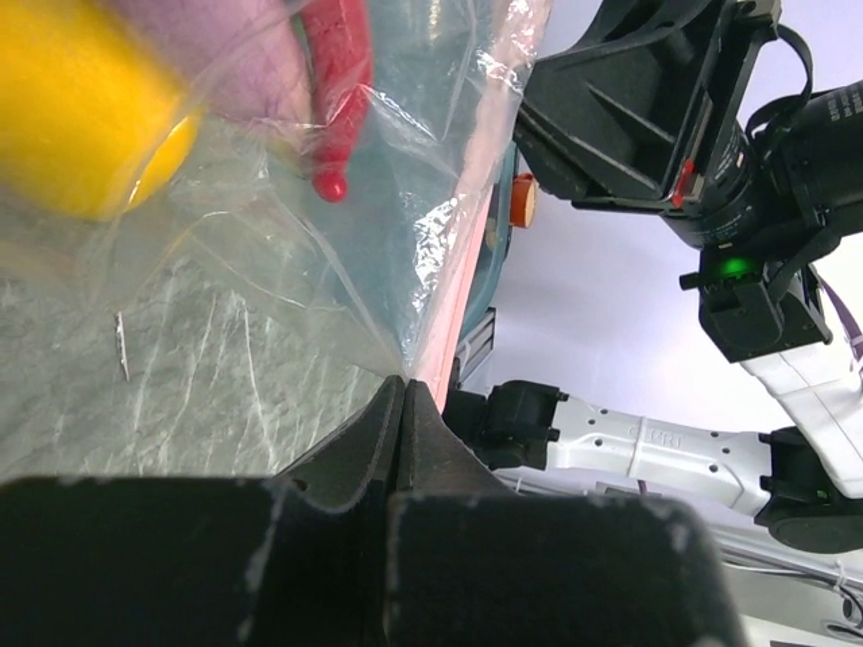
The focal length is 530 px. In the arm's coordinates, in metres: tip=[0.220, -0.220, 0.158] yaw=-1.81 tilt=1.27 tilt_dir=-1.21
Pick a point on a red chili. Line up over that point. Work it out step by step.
Red chili: at (337, 27)
Going straight down, the gripper lands at: (50, 326)
Offset right in the picture ≈ 0.025 m
Offset up in the picture ≈ 0.098 m
Picture right, in the arm's axes = (cos(yaw), sin(yaw)) = (cos(-1.81), sin(-1.81)) = (-0.237, -0.972)
Picture up, in the arm's axes = (-sin(yaw), cos(yaw)) = (0.972, -0.237)
Move = offset right × picture right + offset up × picture up = 0.025 × (-0.237, -0.972) + 0.098 × (0.972, -0.237) = (0.089, -0.048) m
Goal = tip + move = (0.220, -0.220) + (0.089, -0.048) = (0.309, -0.268) m
Length of the move = √(0.089² + (-0.048)²) = 0.101 m
Lined up before moving (within 0.02 m)? 0.101 ≥ 0.02, so no
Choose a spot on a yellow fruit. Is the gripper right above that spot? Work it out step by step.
Yellow fruit: at (95, 138)
Going straight down, the gripper lands at: (50, 326)
Offset right in the picture ≈ -0.014 m, ignoring height (the point only appears right of the landing spot because of the viewpoint)
Offset up in the picture ≈ 0.067 m
Picture right, in the arm's axes = (cos(yaw), sin(yaw)) = (cos(-1.81), sin(-1.81)) = (-0.237, -0.972)
Picture up, in the arm's axes = (-sin(yaw), cos(yaw)) = (0.972, -0.237)
Move = offset right × picture right + offset up × picture up = -0.014 × (-0.237, -0.972) + 0.067 × (0.972, -0.237) = (0.068, -0.002) m
Goal = tip + move = (0.220, -0.220) + (0.068, -0.002) = (0.288, -0.222) m
Length of the move = √(0.068² + (-0.002)²) = 0.068 m
Lined up (within 0.02 m)? 0.068 ≥ 0.02, so no
